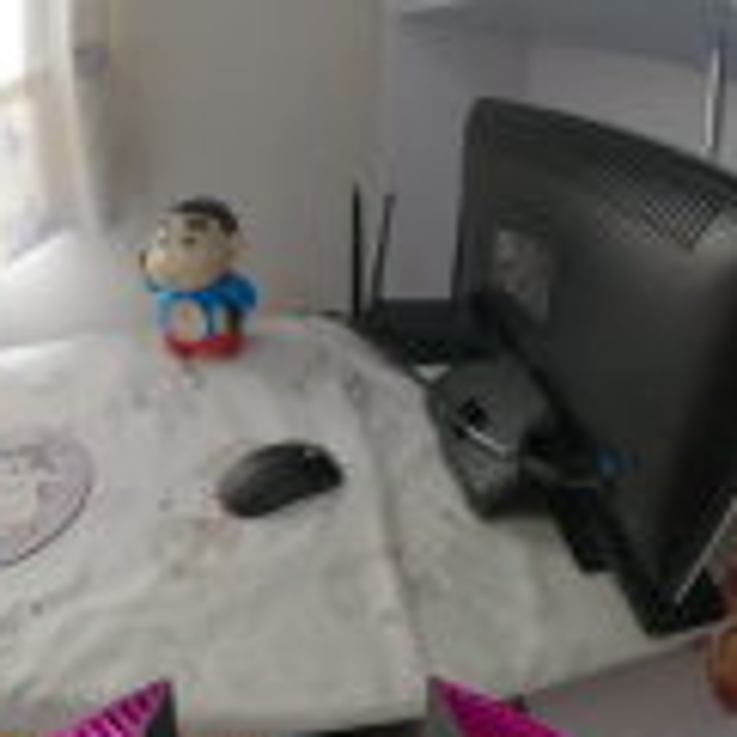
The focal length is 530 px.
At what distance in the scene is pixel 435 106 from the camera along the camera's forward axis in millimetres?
891

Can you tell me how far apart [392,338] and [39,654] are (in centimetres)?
60.5

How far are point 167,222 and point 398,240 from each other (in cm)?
49.4

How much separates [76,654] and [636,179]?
564 mm

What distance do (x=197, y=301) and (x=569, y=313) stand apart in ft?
1.494

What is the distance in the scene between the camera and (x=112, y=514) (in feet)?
1.538

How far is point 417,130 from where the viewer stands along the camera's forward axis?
0.909 meters

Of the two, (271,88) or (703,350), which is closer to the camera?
(703,350)

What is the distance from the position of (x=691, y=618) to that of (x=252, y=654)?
42.0 cm

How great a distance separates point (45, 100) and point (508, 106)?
0.757 metres

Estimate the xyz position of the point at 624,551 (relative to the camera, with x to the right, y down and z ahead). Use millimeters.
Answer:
(253, 161, 452)

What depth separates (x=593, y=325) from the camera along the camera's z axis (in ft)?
1.321

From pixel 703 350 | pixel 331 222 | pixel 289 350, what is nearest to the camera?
pixel 703 350

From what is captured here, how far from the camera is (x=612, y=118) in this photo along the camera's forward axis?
0.716m

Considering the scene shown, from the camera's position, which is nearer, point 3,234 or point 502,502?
point 502,502

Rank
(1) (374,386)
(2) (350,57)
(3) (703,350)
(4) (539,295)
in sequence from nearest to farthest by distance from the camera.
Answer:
(3) (703,350) → (4) (539,295) → (1) (374,386) → (2) (350,57)

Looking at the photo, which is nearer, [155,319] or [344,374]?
[344,374]

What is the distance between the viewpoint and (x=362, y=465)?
22.37 inches

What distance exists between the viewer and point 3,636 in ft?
1.079

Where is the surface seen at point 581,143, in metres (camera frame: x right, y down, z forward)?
(0.182, -0.199, 0.396)

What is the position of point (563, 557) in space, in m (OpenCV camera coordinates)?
(0.201, 0.178, 0.487)

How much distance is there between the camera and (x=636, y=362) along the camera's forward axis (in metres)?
0.359

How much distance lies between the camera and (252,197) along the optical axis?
0.960 m
